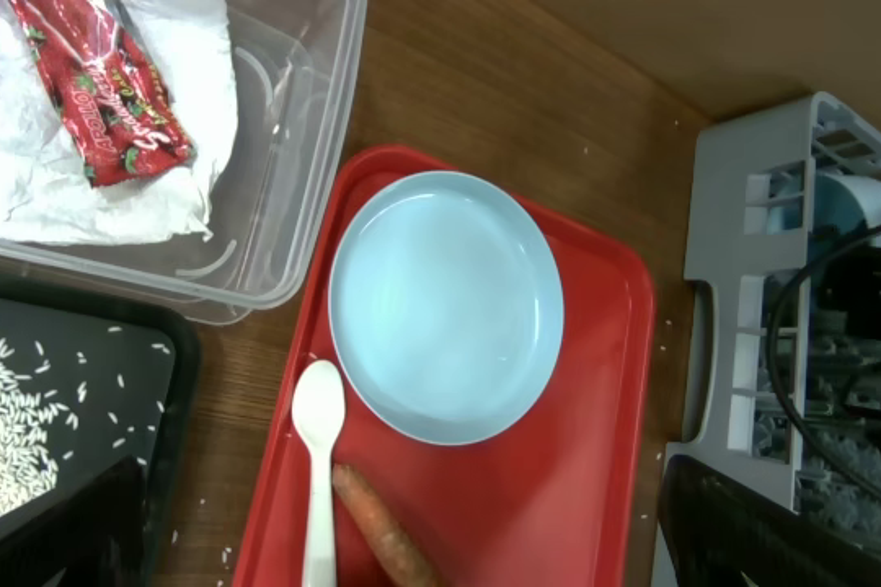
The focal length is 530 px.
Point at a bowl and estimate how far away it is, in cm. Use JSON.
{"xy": [447, 310], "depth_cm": 37.7}
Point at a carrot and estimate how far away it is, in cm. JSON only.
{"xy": [390, 535], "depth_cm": 32.3}
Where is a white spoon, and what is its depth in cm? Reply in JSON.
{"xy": [317, 408], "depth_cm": 32.2}
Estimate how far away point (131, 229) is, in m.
0.270
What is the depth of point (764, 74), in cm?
46.9
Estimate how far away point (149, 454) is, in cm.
28.8
